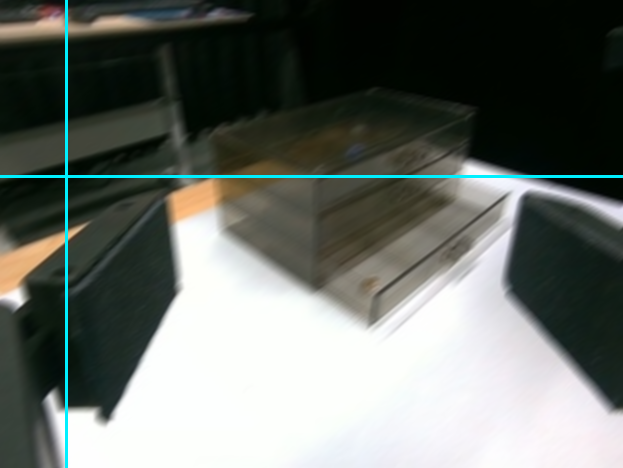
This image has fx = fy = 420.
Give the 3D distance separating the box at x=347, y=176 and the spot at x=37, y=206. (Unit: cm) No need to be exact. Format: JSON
{"estimate_cm": 198}
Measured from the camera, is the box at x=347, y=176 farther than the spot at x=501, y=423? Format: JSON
{"estimate": true}
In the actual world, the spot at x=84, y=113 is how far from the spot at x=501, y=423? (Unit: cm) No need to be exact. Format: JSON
{"estimate_cm": 219}
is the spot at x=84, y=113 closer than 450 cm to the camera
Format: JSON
{"estimate": true}
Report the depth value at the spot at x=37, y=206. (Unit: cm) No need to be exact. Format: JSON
{"estimate_cm": 186}
